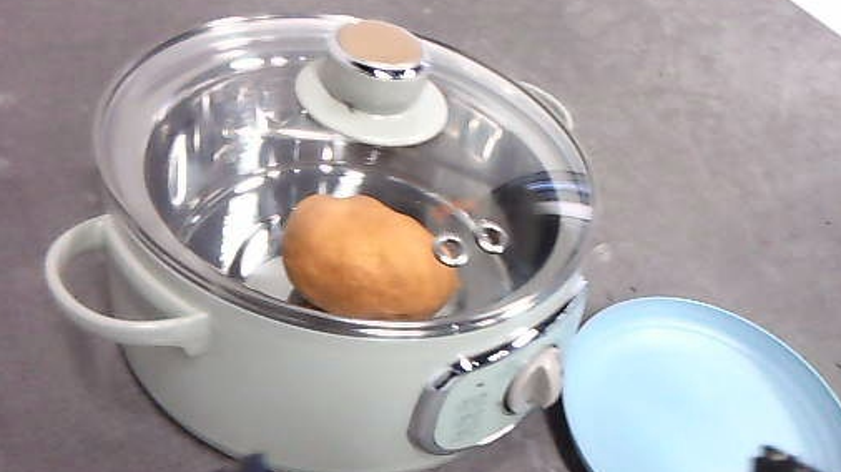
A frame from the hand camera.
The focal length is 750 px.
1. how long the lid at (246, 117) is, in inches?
9.3in
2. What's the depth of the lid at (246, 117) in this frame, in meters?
0.400m
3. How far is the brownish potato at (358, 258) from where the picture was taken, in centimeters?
37.8cm
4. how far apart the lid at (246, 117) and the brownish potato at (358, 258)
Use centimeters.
10.2cm
